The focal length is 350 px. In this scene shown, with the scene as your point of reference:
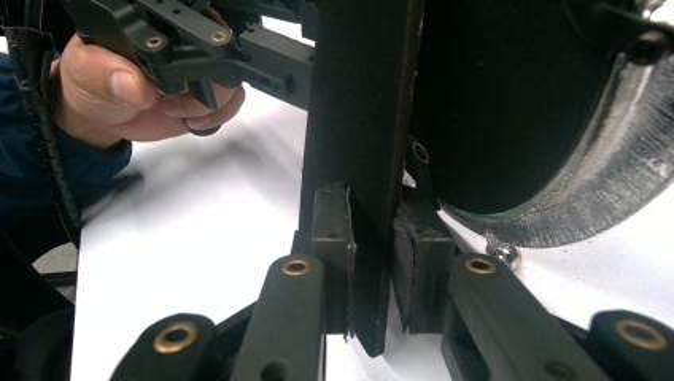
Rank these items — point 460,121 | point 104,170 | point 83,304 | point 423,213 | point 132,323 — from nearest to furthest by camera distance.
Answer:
point 423,213
point 460,121
point 132,323
point 83,304
point 104,170

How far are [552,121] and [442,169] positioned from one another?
0.142ft

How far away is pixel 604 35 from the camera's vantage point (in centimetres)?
6.9

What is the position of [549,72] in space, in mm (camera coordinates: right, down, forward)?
(52, -29, 84)

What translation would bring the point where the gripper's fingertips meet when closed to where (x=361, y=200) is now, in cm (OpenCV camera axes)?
(-0.2, -0.4, -1.9)

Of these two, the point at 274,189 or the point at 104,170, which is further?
the point at 104,170

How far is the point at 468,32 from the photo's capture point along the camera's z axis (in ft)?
0.33

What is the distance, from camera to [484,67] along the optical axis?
0.331 feet

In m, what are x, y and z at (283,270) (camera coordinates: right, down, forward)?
(-0.010, 0.016, 0.067)

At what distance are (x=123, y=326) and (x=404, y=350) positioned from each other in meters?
0.15

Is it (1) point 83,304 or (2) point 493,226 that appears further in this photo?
(1) point 83,304

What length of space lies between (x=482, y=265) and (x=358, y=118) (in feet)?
0.15

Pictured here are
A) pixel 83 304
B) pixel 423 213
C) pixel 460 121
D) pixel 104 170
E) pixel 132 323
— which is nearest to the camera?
pixel 423 213

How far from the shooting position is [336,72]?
0.10 metres

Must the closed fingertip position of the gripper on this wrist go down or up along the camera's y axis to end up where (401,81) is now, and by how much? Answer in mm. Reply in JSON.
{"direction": "up", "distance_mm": 31}

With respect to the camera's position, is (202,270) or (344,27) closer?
(344,27)

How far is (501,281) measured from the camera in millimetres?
63

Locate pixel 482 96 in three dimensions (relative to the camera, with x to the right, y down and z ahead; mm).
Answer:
(44, -29, 104)

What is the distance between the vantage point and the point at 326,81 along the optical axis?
104 mm

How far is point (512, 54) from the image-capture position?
92 millimetres

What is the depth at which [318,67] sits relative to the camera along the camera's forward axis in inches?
4.26

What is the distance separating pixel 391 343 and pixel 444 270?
0.07 metres

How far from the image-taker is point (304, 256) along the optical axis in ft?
0.23

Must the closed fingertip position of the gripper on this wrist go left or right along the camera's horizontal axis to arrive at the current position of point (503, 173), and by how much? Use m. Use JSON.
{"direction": "right", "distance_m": 0.043}

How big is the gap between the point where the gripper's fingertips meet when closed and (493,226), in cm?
4.5

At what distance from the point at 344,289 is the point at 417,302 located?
1.6 cm

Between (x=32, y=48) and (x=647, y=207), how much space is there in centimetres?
29.7
